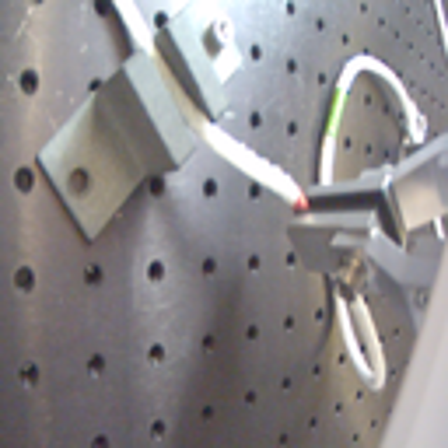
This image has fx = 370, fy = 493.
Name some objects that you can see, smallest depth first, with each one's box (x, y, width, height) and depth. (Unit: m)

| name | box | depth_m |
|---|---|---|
| gray metal bracket | [154, 0, 88, 119] | 0.112 |
| gray metal bracket | [38, 52, 154, 190] | 0.115 |

